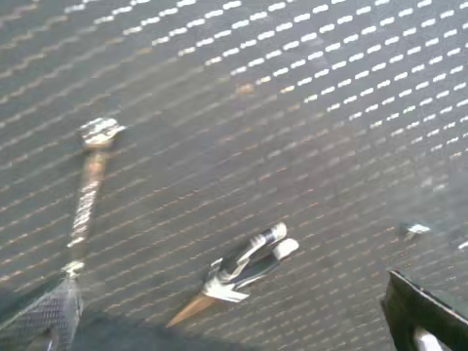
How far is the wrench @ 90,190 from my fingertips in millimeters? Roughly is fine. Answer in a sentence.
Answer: The distance separating the wrench @ 90,190 from the fingertips is 265 millimeters.
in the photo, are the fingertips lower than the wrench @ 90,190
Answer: Yes.
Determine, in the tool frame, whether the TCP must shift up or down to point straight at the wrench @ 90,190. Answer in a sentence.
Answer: In gripper coordinates, pointing straight at the wrench @ 90,190 requires the gripper to move down.
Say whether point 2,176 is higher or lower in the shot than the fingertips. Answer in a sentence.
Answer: Point 2,176 is higher in the shot.
